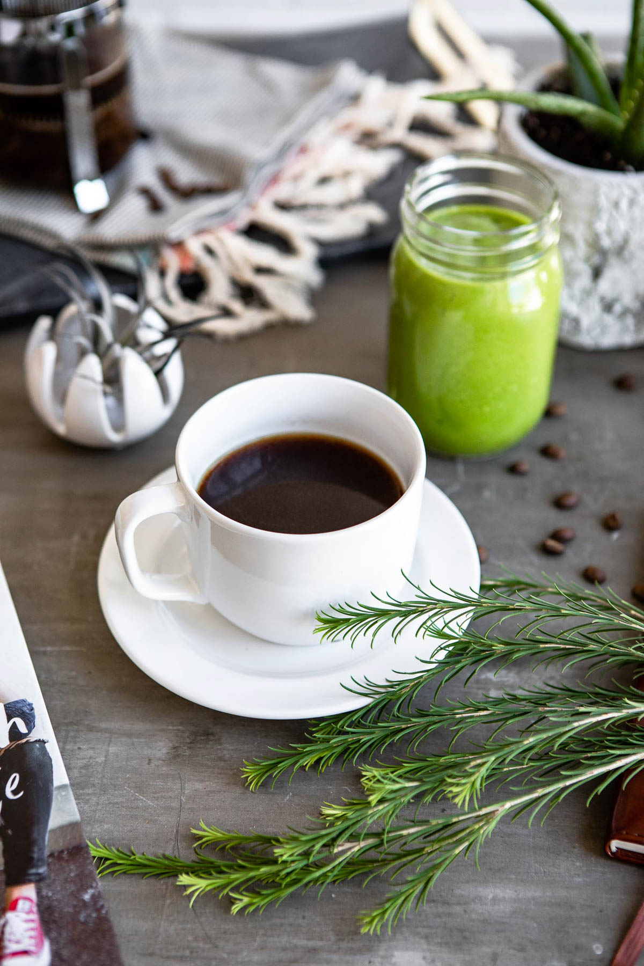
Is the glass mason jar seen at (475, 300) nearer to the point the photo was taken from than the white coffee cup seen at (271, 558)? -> Nope.
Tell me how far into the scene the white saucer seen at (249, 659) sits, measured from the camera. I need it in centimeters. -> 53.6 cm.
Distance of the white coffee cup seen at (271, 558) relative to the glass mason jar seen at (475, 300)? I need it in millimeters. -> 159 mm.
